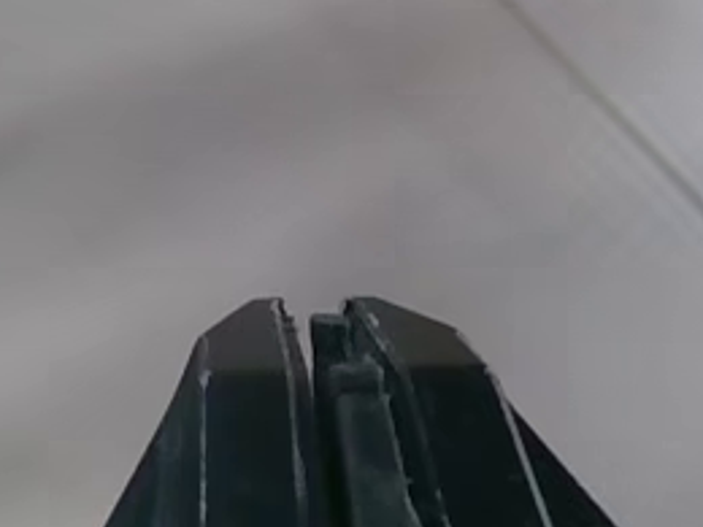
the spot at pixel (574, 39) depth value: 18.8 centimetres
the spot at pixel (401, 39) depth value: 18.1 centimetres
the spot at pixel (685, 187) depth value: 18.2 centimetres
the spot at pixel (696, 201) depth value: 18.1 centimetres
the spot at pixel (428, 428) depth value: 7.2 centimetres
